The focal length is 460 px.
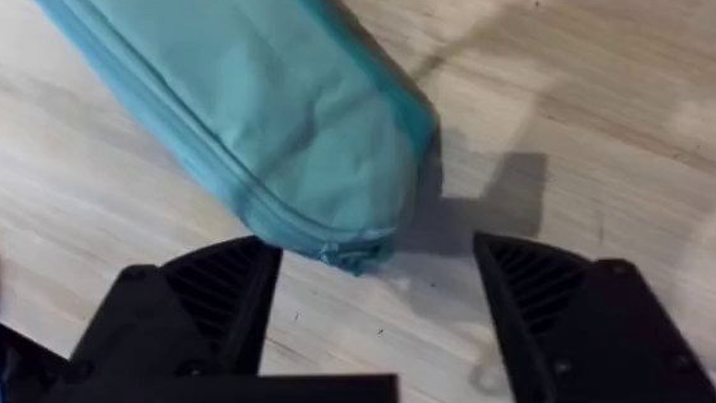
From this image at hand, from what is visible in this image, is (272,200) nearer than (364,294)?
Yes

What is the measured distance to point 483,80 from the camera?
0.220m

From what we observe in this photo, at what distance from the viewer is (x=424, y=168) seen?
0.791 ft

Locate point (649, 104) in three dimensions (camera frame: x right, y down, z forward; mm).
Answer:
(129, -43, 201)

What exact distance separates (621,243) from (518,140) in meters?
0.071

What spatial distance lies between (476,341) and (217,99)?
0.628ft

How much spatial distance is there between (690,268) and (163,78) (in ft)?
0.801

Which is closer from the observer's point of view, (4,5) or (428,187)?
(428,187)

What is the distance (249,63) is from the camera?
17.3 centimetres

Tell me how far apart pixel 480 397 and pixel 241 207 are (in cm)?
19.4

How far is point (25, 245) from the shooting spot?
355 millimetres

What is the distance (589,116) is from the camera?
21.0cm

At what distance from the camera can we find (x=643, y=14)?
0.630ft

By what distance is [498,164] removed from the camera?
0.229m

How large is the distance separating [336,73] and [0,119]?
0.888ft

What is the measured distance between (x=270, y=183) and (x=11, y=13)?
247mm

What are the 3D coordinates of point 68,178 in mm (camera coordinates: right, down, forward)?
(-197, -16, 321)

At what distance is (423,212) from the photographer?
249 millimetres

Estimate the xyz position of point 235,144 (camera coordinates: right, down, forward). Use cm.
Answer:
(-4.3, -2.0, 16.6)

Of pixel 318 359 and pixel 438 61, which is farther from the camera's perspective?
pixel 318 359

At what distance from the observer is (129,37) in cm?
15.9

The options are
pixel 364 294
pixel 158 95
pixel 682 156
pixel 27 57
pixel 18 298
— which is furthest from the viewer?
pixel 18 298

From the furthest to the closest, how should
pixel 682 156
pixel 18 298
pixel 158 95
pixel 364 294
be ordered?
1. pixel 18 298
2. pixel 364 294
3. pixel 682 156
4. pixel 158 95
